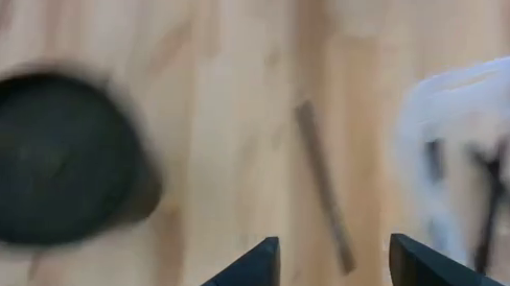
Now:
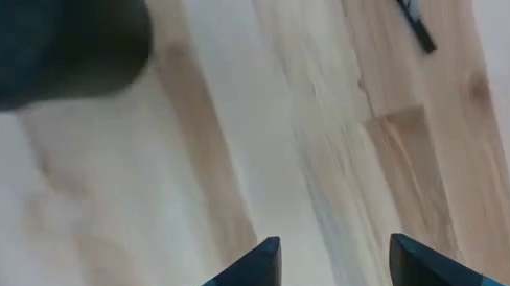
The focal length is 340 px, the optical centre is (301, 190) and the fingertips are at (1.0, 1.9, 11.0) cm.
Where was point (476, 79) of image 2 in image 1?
out of view
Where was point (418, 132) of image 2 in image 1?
out of view
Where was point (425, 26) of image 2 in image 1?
[350, 252]
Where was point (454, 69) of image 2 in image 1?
out of view
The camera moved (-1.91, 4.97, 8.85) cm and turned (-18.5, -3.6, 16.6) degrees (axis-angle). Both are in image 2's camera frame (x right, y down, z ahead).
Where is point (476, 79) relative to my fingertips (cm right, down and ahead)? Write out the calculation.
Match in image 1: out of view, so can't triangulate
Estimated depth ≈ 23.2 cm
Right of the camera = (x − centre x) × depth ÷ focal length = (476 − 301) × 23.2 ÷ 340 = 11.9 cm
Down from the camera = (y − centre y) × depth ÷ focal length = (79 − 190) × 23.2 ÷ 340 = -7.6 cm
Offset = (right, down, depth) − fingertips = (11.9, -7.6, 23.2) − (1.0, 1.9, 11.0) = (10.9, -9.5, 12.2) cm
Between the fingers? no
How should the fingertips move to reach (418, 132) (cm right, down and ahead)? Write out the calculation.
Match in image 1: out of view, so can't triangulate
Estimated depth ≈ 23.8 cm
Right of the camera = (x − centre x) × depth ÷ focal length = (418 − 301) × 23.8 ÷ 340 = 8.2 cm
Down from the camera = (y − centre y) × depth ÷ focal length = (132 − 190) × 23.8 ÷ 340 = -4.1 cm
Offset = (right, down, depth) − fingertips = (8.2, -4.1, 23.8) − (1.0, 1.9, 11.0) = (7.2, -6.0, 12.8) cm
Between the fingers? no
